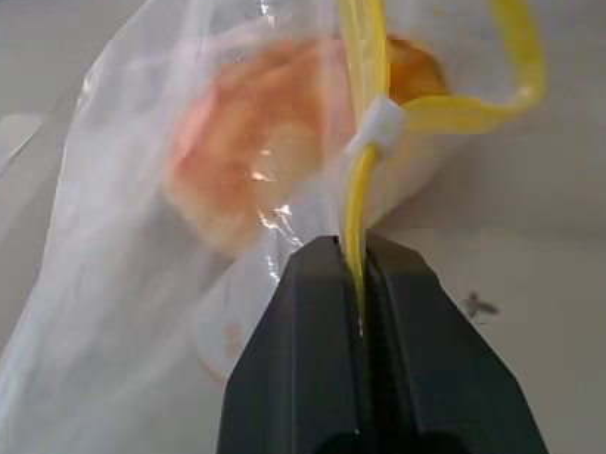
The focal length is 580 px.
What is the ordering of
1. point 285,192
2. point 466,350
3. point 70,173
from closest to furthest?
point 466,350 → point 285,192 → point 70,173

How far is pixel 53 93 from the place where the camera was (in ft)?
0.965

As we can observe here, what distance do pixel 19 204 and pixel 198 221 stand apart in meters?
0.106

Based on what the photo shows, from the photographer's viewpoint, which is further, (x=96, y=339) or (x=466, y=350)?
(x=96, y=339)

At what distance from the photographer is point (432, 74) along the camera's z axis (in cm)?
17.2

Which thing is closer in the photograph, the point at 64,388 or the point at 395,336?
the point at 395,336

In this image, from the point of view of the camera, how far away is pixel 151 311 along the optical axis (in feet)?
0.566

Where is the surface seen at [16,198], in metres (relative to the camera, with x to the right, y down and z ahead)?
(-0.119, -0.012, 0.239)

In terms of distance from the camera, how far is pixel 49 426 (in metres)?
0.157

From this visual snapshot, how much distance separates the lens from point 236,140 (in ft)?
0.544

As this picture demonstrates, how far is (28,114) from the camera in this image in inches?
11.24

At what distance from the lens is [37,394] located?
0.165 meters

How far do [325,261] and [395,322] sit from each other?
1.5 cm

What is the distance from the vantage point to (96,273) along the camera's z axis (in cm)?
18.8

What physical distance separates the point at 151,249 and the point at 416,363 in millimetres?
134

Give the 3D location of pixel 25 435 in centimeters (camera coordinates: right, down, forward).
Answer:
(-7.5, 5.6, 15.7)
